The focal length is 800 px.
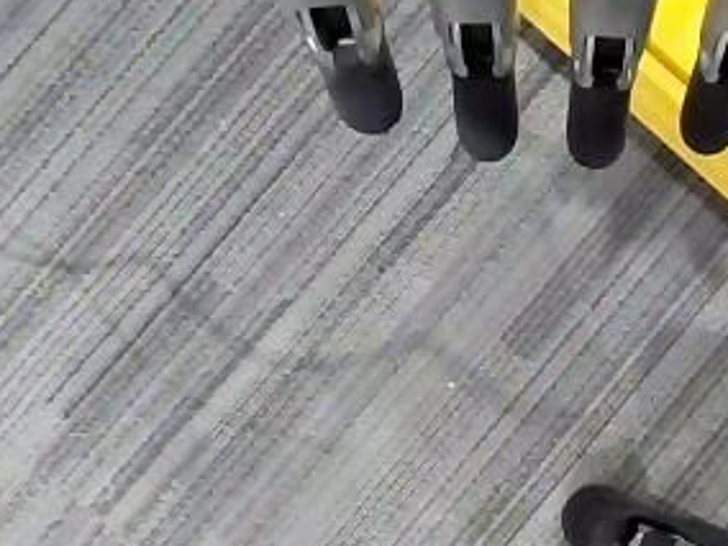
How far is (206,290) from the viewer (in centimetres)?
63.8

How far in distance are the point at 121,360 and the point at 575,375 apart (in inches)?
13.12

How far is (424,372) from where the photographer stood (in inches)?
23.35

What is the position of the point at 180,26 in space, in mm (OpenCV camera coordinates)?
(-126, -177, 662)

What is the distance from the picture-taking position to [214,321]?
634 millimetres

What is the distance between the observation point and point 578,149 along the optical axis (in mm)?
195

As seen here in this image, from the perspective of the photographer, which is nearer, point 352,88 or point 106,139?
point 352,88

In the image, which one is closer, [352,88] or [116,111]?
[352,88]

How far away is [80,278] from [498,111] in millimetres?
531

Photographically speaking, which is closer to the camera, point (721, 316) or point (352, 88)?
point (352, 88)

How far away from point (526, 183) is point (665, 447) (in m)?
0.22

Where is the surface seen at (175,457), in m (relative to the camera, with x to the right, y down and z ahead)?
(-0.134, 0.138, 0.631)

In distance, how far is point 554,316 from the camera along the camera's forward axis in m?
0.57

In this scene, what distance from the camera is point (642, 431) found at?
1.805ft

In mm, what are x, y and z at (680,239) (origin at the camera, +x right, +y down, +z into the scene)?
(227, -27, 555)

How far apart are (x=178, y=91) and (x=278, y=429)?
25.9 centimetres

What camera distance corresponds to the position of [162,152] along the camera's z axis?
0.66 metres

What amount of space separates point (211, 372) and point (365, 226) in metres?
0.16

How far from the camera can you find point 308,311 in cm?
61.8

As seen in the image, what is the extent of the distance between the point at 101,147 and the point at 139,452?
0.740 feet

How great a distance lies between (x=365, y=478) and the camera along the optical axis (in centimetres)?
59.6
